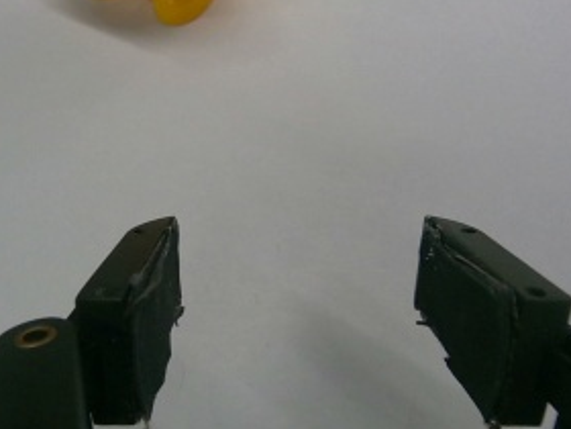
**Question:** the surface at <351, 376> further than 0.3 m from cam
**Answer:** No.

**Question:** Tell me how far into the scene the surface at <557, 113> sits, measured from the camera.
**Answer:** Approx. 0.192 m.

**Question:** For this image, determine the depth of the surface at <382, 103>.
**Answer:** Approx. 0.202 m.

